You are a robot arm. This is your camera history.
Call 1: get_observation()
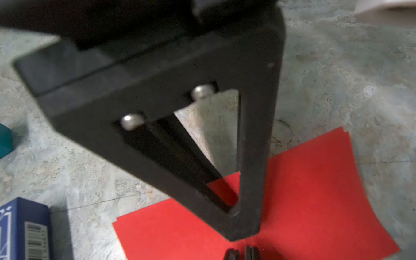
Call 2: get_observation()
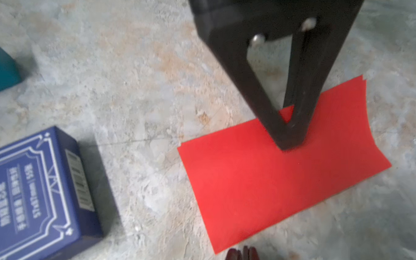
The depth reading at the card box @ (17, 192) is 10.6 cm.
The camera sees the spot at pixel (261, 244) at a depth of 10.1 cm.
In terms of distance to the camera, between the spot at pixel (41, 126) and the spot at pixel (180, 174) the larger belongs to the spot at pixel (41, 126).
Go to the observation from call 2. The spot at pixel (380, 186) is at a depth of 10.8 cm.
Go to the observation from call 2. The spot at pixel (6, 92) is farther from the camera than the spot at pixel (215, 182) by 4.2 cm.
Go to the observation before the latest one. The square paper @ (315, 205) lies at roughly 9.3 cm from the camera.
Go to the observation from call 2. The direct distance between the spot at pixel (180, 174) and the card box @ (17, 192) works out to 7.2 cm.
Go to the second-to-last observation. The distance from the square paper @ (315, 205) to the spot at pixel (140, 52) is 9.4 cm.
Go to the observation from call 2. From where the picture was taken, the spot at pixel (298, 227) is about 10.3 cm away.
